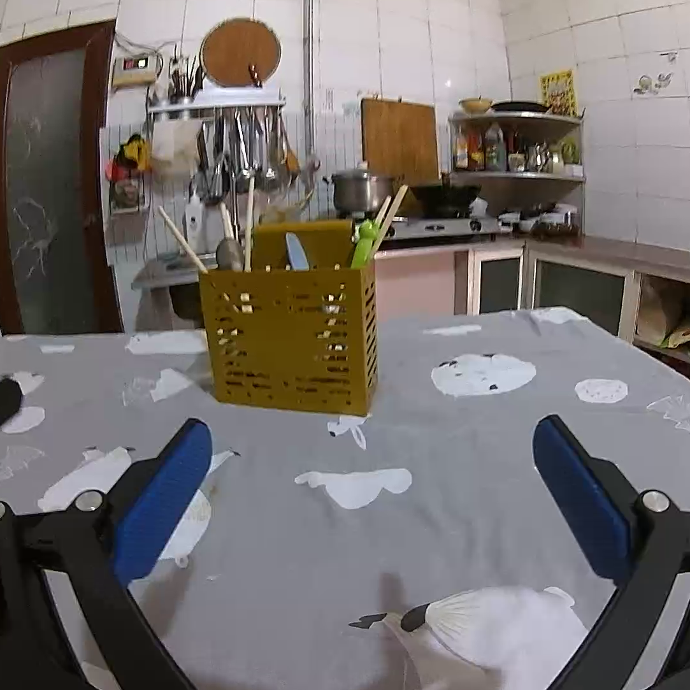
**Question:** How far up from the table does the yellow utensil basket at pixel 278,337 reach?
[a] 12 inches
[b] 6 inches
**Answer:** b

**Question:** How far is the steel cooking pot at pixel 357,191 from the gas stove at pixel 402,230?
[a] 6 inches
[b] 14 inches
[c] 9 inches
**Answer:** c

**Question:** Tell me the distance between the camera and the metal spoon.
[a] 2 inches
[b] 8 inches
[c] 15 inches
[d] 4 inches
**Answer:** c

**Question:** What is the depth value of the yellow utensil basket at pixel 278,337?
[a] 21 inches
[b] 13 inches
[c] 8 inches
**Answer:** b

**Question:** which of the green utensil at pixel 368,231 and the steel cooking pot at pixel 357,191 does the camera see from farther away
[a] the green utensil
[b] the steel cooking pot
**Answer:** b

